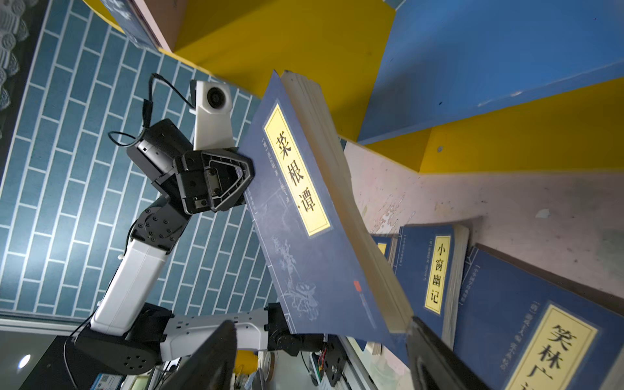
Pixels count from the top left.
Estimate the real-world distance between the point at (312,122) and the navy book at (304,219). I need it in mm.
Roughly 65 mm.

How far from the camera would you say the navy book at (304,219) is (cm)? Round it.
Roughly 17 cm.

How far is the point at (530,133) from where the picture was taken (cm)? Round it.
Roughly 25 cm.

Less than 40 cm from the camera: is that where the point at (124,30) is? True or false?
True.

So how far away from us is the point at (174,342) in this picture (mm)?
Roughly 389 mm.

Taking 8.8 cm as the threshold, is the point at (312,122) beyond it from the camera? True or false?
True.

